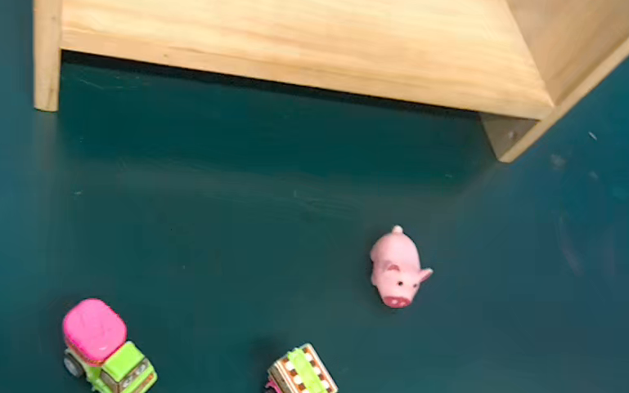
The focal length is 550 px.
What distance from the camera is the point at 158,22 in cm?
33.5

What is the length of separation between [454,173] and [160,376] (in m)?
0.302

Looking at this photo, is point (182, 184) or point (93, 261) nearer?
point (93, 261)

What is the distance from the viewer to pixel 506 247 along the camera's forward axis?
1.530 ft

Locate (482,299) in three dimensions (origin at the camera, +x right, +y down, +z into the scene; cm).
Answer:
(12.1, 7.5, 42.4)

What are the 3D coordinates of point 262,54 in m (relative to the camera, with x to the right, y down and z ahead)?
(-0.036, -0.082, 0.361)

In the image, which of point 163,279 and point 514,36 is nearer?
point 163,279

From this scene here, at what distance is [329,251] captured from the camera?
0.383 metres

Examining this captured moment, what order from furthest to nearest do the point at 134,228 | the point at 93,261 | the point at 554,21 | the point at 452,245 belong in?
the point at 554,21, the point at 452,245, the point at 134,228, the point at 93,261

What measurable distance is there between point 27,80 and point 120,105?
0.061 metres

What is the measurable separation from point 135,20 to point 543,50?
0.325m

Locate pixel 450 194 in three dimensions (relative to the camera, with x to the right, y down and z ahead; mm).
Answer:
(106, 3, 471)

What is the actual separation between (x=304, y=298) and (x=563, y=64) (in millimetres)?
271

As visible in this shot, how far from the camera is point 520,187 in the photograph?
0.516 metres

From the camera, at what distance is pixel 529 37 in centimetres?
49.9

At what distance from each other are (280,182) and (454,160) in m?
0.172

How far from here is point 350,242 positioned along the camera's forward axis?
396 millimetres

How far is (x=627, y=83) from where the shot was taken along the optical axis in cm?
70.4

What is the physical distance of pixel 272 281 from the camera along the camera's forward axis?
13.78 inches

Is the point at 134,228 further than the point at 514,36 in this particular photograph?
No

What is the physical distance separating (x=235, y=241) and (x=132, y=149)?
90 millimetres

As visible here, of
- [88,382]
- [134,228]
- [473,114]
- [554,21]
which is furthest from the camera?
[473,114]

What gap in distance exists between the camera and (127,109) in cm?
37.2
